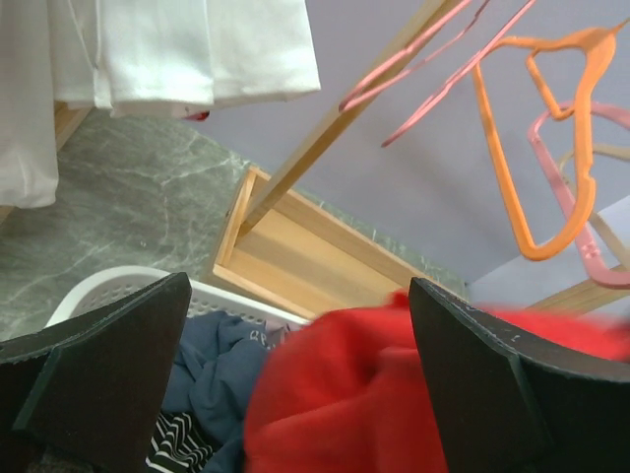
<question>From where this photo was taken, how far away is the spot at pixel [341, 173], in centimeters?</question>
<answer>77.3</answer>
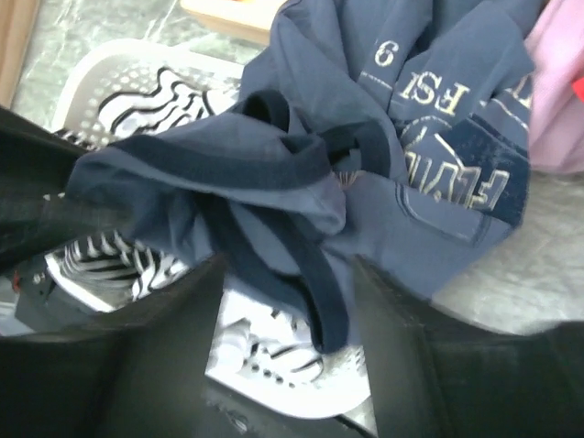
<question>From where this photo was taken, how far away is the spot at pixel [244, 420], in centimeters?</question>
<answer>38.7</answer>
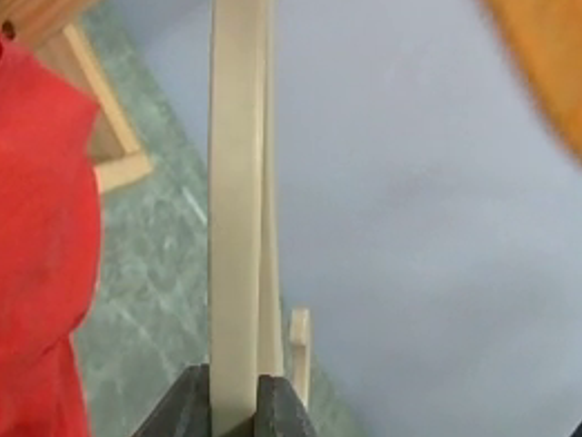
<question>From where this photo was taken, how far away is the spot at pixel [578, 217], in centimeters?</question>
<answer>60.4</answer>
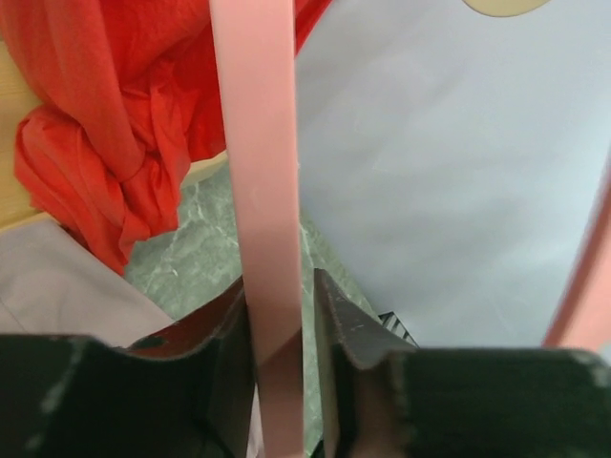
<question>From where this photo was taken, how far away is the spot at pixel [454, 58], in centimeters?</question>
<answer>45.7</answer>
